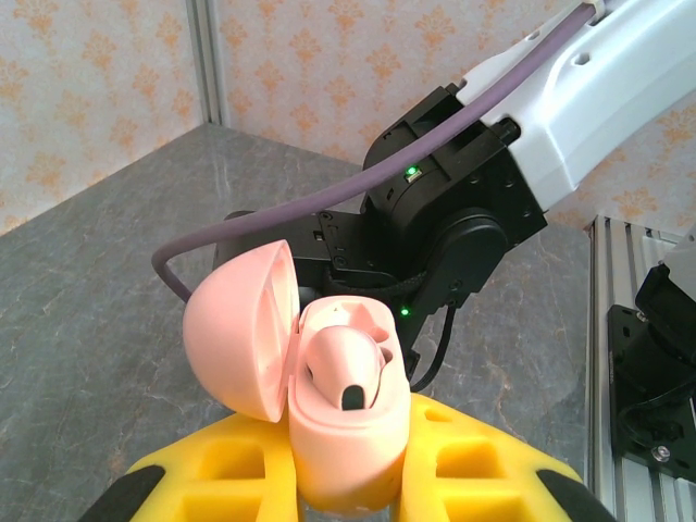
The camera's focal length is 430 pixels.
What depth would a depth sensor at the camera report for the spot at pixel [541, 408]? 41.1 cm.
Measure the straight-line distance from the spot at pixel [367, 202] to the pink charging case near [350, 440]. Approximately 19.0 cm.
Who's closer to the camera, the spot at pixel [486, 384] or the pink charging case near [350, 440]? Should be the pink charging case near [350, 440].
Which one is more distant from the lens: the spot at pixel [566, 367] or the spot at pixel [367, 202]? Looks like the spot at pixel [566, 367].
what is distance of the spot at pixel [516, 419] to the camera It's about 40.0 cm away.
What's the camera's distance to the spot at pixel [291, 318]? Looks like 9.0 cm.
